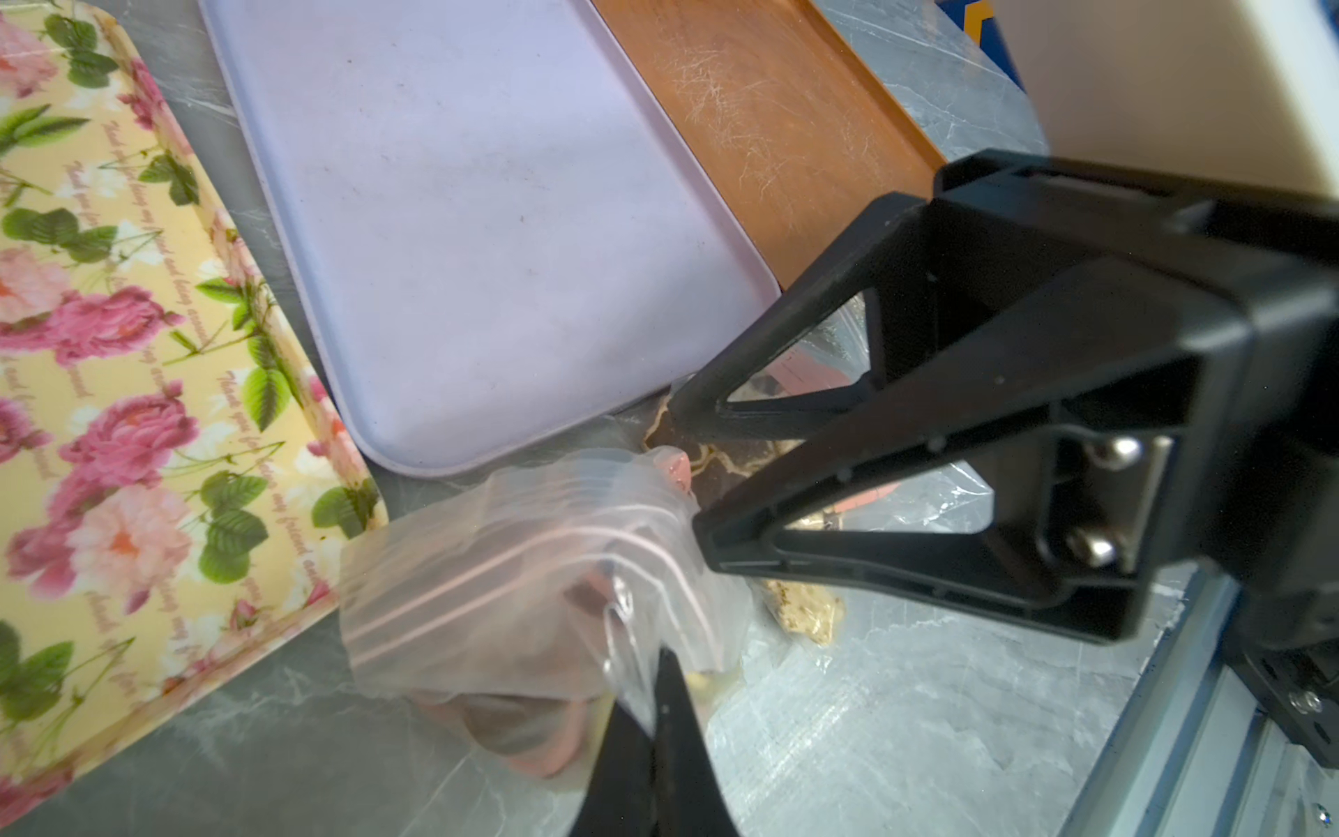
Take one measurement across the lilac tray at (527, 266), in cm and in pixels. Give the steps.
Real size ≈ 22.6 cm
Edge pixels: (286, 251), (668, 119)
Size in pixels = √((668 - 286)² + (251 - 119)²) = 404 px
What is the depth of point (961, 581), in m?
0.094
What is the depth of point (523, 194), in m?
0.256
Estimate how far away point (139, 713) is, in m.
0.136
